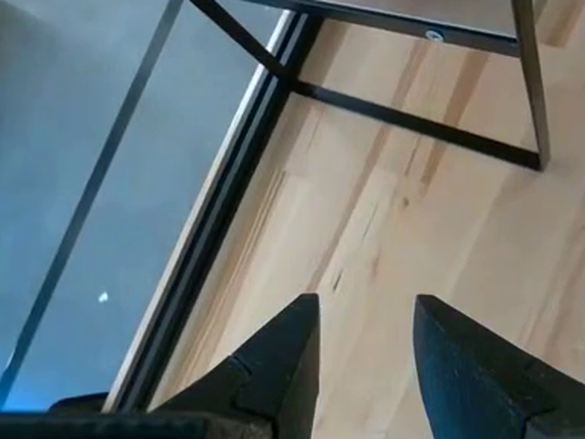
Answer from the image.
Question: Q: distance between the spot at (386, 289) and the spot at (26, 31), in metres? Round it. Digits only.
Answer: 2.5

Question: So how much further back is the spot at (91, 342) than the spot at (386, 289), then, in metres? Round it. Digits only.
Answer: 1.4

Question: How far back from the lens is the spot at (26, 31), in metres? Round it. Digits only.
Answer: 2.3

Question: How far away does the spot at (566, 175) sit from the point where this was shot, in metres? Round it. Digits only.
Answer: 0.3

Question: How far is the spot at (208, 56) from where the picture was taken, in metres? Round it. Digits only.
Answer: 1.7

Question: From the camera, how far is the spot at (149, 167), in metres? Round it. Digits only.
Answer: 1.7

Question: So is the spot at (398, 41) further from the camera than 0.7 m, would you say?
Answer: No

